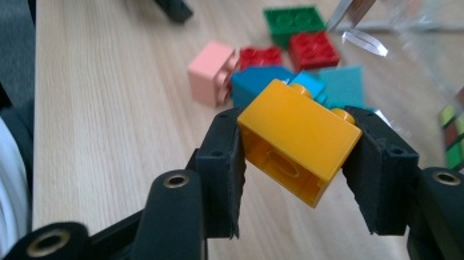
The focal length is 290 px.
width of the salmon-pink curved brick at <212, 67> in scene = 2.7 centimetres
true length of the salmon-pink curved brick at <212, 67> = 4.3 centimetres
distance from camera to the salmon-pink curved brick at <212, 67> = 18.7 centimetres
